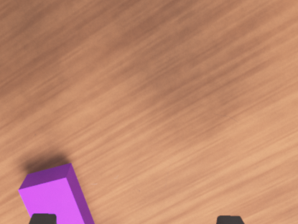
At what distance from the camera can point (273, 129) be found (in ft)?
0.525

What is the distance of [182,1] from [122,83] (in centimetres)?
4.4

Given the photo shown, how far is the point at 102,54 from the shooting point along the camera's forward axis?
0.469ft

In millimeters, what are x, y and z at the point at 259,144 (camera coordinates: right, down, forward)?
(54, 16, 162)

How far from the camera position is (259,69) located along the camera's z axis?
0.150 metres

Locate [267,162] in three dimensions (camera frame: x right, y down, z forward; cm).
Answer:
(5.9, 2.5, 16.6)

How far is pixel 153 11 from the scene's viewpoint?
13.8 cm

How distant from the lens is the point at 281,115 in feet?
0.518

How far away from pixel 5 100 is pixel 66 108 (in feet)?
0.095

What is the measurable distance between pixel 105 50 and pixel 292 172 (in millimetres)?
111

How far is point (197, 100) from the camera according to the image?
15.3cm

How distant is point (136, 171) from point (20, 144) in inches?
2.35

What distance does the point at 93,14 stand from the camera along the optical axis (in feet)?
0.450

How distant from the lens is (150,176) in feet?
0.540
